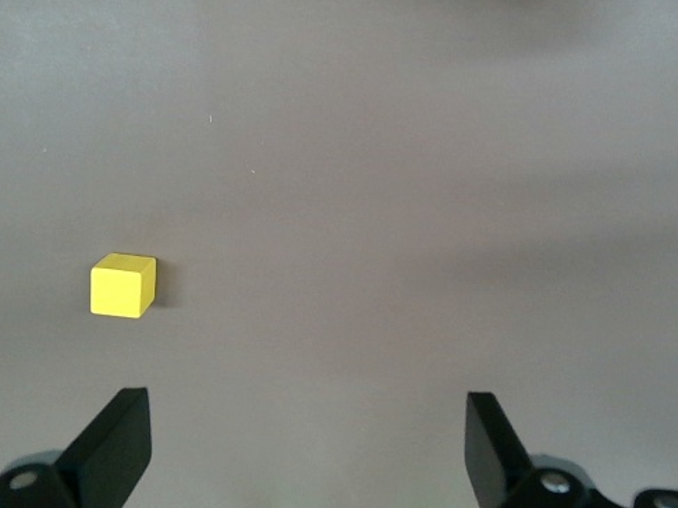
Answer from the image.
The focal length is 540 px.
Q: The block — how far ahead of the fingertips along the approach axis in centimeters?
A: 36.5 centimetres
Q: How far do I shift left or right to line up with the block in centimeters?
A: left by 20.8 centimetres
